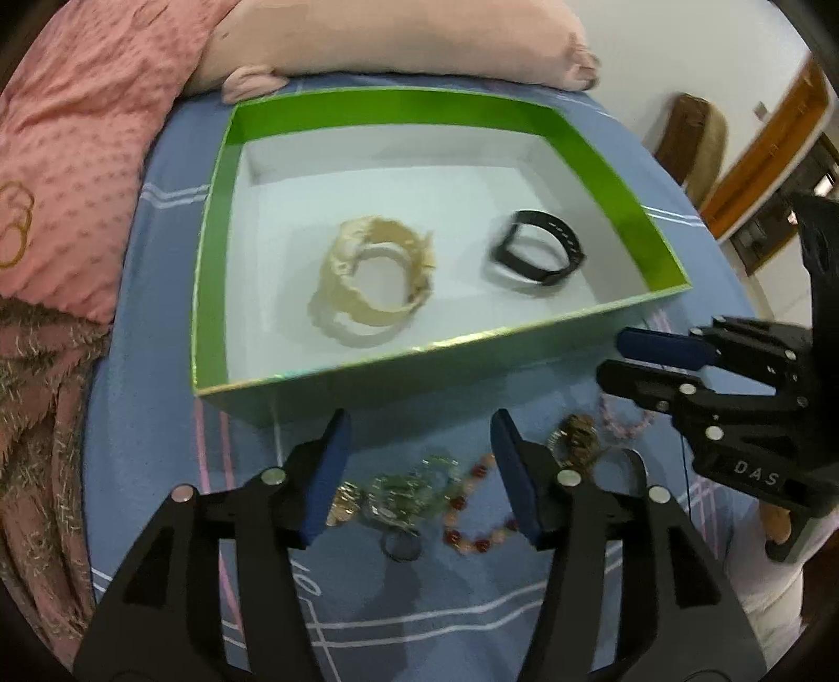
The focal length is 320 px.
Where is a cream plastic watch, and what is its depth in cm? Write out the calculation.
Position in the image: (359, 233)
Endpoints: (327, 253), (431, 291)
Size in the image = sqrt((431 - 327)**2 + (291 - 253)**2) = 111 px
True size ~ 6.0 cm
Distance from the camera = focal length * true size / size in the image = 320 * 6.0 / 111 = 17.3 cm
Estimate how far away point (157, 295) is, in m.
0.168
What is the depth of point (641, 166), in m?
0.385
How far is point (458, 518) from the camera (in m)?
0.151
